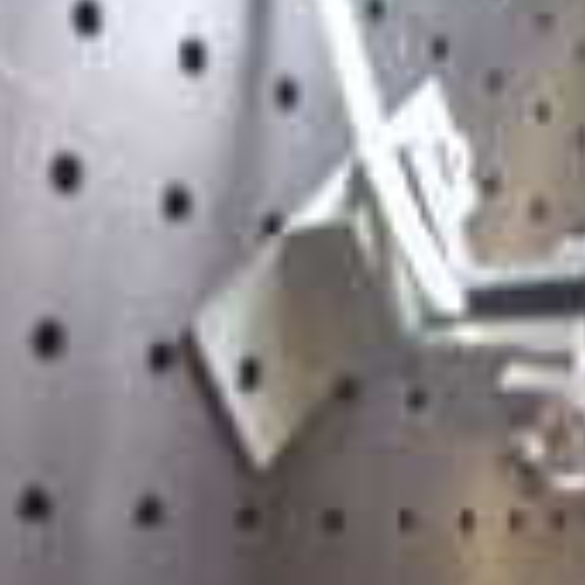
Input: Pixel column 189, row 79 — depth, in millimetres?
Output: About 153 mm from the camera.
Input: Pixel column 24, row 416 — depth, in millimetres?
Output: About 131 mm from the camera.
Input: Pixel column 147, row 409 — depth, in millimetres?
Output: About 147 mm from the camera.
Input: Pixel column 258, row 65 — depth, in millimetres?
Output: About 163 mm from the camera.
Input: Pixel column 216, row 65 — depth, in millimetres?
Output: About 157 mm from the camera.
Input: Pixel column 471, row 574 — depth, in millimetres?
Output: About 205 mm from the camera.
